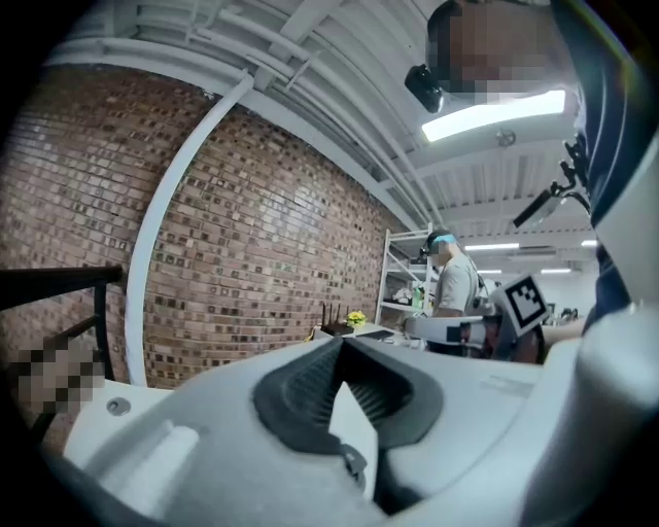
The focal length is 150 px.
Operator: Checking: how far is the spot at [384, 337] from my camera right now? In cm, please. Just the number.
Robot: 118
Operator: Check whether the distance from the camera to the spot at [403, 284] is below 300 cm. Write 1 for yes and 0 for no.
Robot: 1
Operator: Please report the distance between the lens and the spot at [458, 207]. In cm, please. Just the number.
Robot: 242
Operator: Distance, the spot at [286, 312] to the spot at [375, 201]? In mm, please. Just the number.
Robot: 1654
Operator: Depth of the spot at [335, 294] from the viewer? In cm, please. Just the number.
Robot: 143
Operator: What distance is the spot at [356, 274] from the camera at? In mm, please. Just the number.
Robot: 1627
